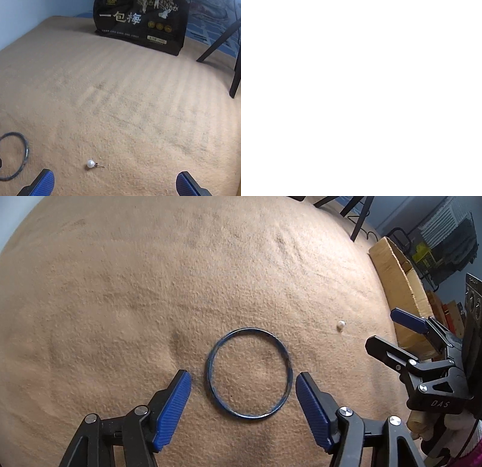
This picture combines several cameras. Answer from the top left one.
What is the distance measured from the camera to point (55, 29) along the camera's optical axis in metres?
0.453

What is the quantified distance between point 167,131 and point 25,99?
0.740 feet

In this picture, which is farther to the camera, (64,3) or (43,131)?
(64,3)

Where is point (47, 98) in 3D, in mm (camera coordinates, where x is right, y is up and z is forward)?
(-114, 3, 221)

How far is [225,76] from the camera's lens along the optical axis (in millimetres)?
299

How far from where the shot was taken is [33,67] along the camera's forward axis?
11.30 inches

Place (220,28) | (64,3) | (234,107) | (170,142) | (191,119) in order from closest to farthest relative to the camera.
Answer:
(170,142) < (191,119) < (234,107) < (64,3) < (220,28)

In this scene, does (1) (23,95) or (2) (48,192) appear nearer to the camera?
(2) (48,192)

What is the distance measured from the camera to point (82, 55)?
314 mm

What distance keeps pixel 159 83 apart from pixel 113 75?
0.079 m

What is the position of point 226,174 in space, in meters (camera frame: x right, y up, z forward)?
(0.136, -0.087, 0.138)

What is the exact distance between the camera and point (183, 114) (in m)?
0.206

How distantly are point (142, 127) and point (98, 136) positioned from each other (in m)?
0.056

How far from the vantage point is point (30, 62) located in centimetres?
30.4

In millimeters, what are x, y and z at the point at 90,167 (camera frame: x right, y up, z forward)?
(-31, -71, 145)

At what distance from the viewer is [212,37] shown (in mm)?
549

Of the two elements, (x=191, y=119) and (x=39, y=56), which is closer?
(x=191, y=119)

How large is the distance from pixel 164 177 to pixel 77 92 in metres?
0.171

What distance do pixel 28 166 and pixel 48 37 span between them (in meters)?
0.395

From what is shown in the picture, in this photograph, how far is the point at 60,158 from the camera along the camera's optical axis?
152 mm

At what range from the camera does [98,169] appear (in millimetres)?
146

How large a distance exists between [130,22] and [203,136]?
1.004 ft

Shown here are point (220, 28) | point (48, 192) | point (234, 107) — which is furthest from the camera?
point (220, 28)
